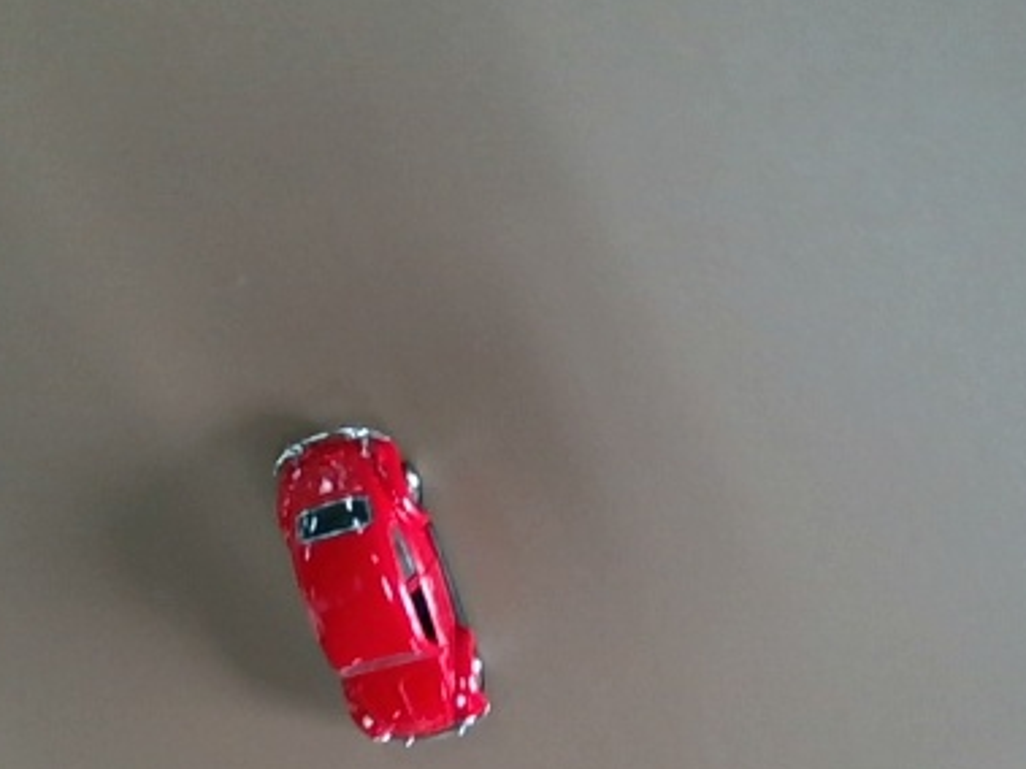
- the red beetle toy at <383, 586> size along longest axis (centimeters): 10.5
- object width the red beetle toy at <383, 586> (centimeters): 4.6
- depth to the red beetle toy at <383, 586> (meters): 0.316
